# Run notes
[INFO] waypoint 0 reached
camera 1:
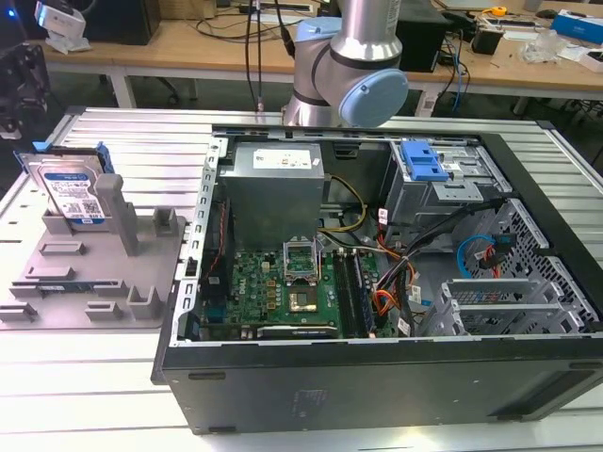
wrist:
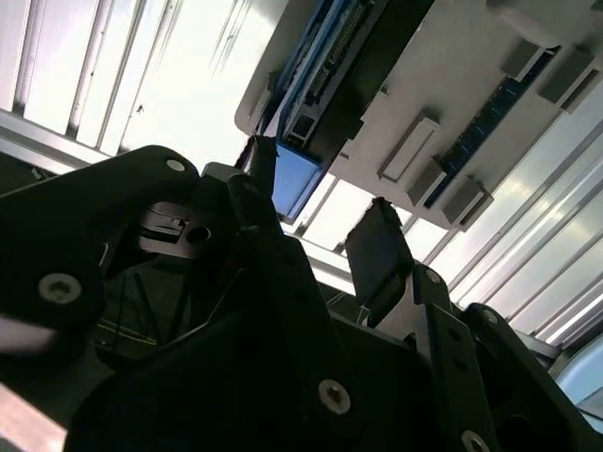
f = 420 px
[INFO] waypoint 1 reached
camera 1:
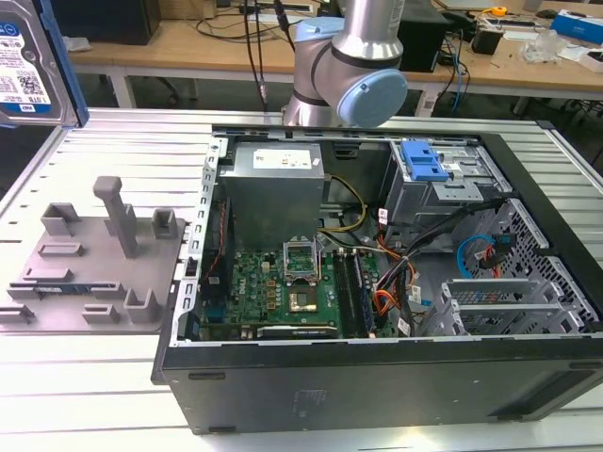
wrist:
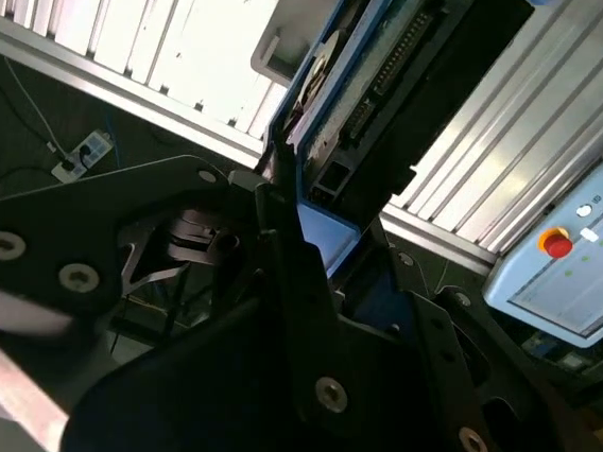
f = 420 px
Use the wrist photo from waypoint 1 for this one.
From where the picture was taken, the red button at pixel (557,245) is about 51 centimeters away.
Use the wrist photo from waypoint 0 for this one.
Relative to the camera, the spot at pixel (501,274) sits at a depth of 40 centimeters.
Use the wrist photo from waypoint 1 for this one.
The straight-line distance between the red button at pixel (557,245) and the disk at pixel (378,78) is 50 centimeters.
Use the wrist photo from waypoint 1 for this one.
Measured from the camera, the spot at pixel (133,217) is 8 centimeters away.
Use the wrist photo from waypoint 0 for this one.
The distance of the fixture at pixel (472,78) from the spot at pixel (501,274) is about 20 centimeters.
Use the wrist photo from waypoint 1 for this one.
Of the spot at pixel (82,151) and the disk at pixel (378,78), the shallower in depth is the disk at pixel (378,78).
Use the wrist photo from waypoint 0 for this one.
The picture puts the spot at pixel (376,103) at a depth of 29 centimeters.
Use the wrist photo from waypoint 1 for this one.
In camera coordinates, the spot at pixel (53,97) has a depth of 124 centimeters.
